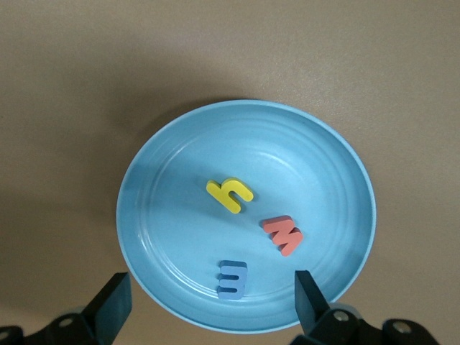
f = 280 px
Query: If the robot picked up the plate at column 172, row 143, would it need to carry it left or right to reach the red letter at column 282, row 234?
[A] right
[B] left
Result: A
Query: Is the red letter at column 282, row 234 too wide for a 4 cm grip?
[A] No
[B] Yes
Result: A
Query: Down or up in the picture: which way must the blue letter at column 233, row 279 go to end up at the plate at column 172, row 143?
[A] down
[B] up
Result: B
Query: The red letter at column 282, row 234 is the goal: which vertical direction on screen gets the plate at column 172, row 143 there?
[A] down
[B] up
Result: A
